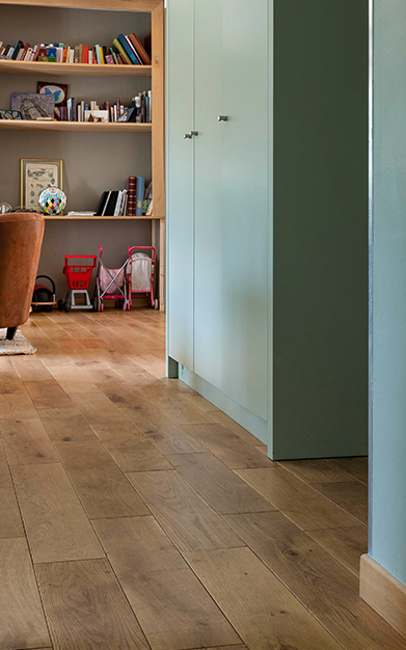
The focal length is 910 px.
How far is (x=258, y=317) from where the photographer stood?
9.23 feet

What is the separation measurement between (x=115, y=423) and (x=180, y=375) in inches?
37.3

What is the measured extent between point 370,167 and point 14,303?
150 inches

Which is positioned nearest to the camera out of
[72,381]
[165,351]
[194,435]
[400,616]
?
[400,616]

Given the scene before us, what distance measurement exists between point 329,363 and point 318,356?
41 mm

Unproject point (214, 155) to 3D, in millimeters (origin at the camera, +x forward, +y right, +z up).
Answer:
(3304, 42, 626)

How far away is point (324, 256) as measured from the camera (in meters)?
2.67

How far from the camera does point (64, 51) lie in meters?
7.50

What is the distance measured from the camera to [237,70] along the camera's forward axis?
297 cm

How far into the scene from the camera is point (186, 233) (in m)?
3.77

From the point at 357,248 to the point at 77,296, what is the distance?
17.1ft

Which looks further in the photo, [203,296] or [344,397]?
[203,296]

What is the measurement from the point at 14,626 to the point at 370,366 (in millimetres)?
769

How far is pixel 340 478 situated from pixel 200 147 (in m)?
1.53

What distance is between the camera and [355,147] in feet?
8.72

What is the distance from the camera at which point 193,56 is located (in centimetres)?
359

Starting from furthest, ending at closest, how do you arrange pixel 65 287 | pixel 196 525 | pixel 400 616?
pixel 65 287
pixel 196 525
pixel 400 616

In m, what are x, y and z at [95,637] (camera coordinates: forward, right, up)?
(1.56, -0.18, -0.51)

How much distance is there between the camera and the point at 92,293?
776 centimetres

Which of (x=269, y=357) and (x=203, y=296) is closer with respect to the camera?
(x=269, y=357)

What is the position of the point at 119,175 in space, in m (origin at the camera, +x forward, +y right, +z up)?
(8.01, -0.74, 1.33)

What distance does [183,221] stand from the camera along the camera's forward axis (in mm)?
3816

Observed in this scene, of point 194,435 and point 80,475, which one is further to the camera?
point 194,435
